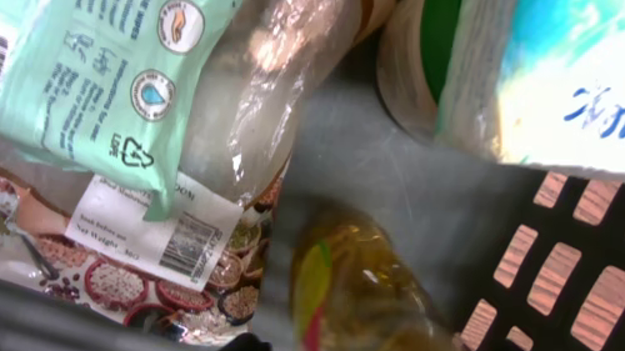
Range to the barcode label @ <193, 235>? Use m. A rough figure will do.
0.14 m
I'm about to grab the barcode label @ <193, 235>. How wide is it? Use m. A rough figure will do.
0.01 m
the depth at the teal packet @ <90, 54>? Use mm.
104 mm
